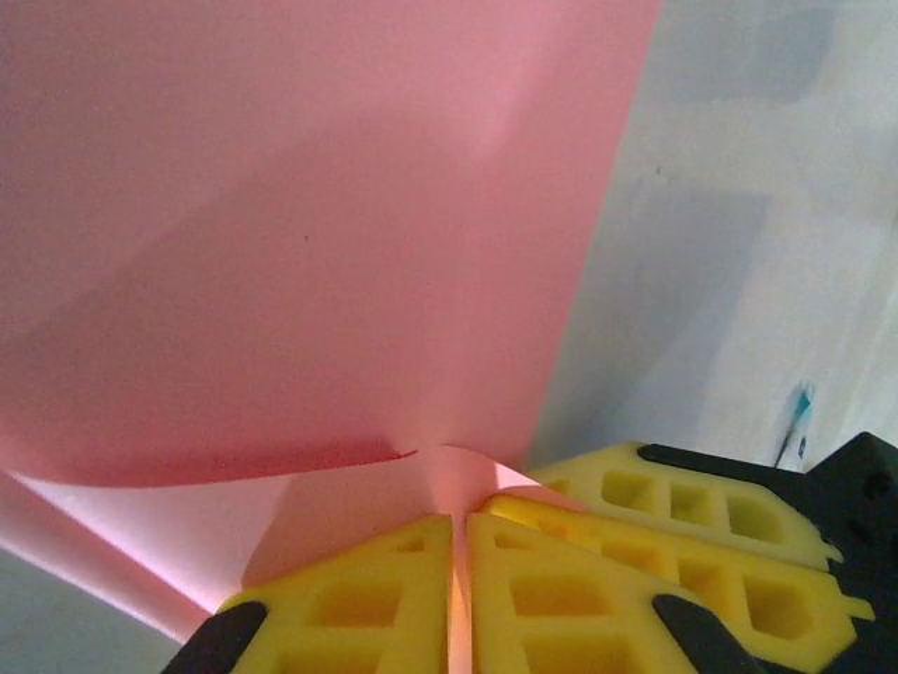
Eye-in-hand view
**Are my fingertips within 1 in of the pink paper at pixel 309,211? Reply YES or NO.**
NO

